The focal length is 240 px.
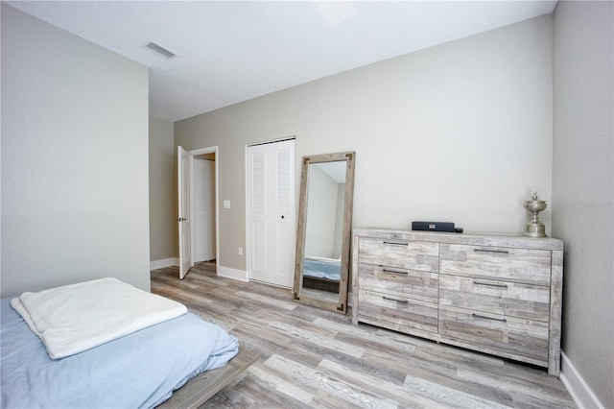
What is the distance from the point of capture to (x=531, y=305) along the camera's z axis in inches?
69.4

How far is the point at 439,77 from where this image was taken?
2404 mm

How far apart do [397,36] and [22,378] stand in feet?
10.8

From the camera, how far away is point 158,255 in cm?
450

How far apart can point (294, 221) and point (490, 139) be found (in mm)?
2316

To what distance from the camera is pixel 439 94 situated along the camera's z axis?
240 cm

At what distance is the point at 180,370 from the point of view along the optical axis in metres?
1.27

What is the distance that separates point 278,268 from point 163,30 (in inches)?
116

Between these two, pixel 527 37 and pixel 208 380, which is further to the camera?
pixel 527 37

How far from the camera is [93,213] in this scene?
2436 millimetres

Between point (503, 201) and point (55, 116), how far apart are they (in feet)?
13.3

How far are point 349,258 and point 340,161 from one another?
1.15 meters

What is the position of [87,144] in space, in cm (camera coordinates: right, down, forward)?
(-215, -59, 239)

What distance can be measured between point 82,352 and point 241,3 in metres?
2.45

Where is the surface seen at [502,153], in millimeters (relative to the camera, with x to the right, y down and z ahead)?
(1717, -451, 2150)

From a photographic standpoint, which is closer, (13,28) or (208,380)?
(208,380)

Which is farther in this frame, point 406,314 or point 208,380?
point 406,314

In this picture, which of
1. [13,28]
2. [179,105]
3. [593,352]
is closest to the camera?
[593,352]

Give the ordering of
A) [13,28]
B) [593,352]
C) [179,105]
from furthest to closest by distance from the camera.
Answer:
[179,105], [13,28], [593,352]

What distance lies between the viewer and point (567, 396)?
59.5 inches

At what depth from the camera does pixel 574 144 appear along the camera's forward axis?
1656 millimetres

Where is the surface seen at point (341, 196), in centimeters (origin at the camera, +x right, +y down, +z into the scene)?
(41, -10, 294)

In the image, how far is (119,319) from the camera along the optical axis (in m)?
1.37
